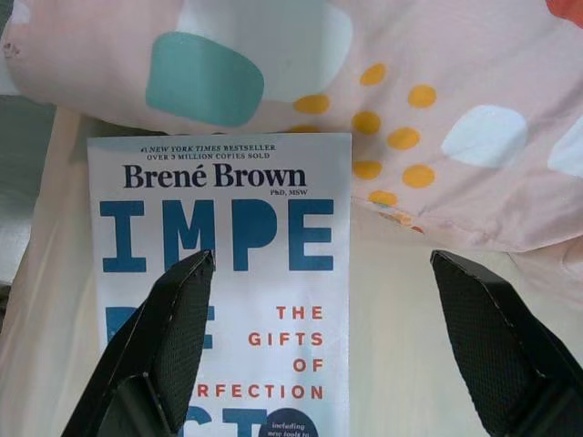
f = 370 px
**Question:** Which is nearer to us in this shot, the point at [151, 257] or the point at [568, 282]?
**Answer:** point at [151, 257]

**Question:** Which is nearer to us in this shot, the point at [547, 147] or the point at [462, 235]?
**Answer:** point at [547, 147]

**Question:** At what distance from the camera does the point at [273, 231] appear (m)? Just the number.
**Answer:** 0.178

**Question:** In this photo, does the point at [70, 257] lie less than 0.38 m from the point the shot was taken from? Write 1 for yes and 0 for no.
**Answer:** 1

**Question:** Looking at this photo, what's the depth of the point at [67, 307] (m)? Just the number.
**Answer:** 0.190

